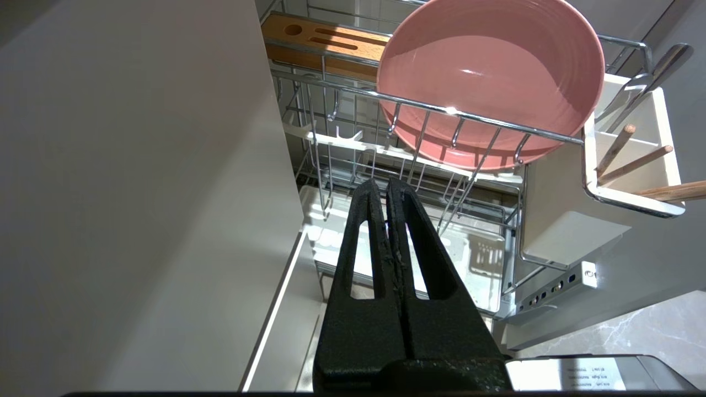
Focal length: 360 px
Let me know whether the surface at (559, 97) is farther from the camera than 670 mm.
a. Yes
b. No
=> b
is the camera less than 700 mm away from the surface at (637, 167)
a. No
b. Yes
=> b
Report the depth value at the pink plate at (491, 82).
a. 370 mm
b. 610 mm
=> a
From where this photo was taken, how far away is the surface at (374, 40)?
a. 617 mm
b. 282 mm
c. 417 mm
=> c
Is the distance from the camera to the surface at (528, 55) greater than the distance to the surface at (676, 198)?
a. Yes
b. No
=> a
